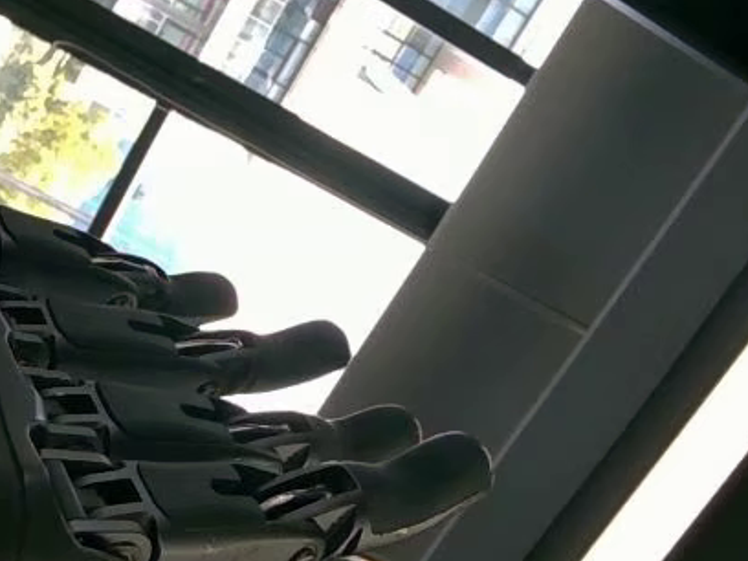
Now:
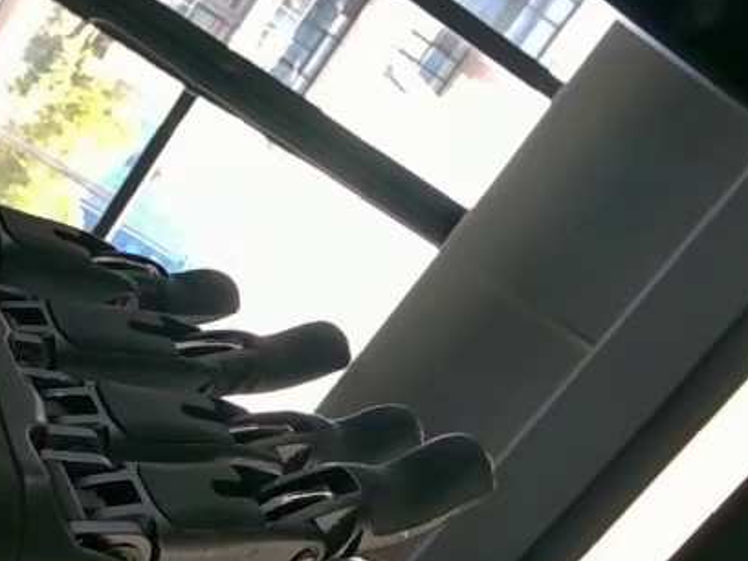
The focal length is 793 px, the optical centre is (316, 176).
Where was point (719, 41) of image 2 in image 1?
[692, 3]
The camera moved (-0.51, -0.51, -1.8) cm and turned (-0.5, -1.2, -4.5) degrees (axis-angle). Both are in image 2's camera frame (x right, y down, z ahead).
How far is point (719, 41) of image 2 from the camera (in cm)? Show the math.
In image 1: (692, 3)
Lens distortion: small
With the camera's turn undone = (692, 3) rotated by (0.5, 1.2, 4.5) degrees = (726, 25)
Disparity in y = 25 - 41 = -16 px
Pixels from centre = 25 - 176 = -151 px
Depth = (focal length * move down - pixels from centre * move ahead) / disparity = (793 * (-0.51) - (-151) * (-1.8)) / (-16) = (-404.43 - 271.8) / (-16) = -676.23 / (-16) = 42.3 cm
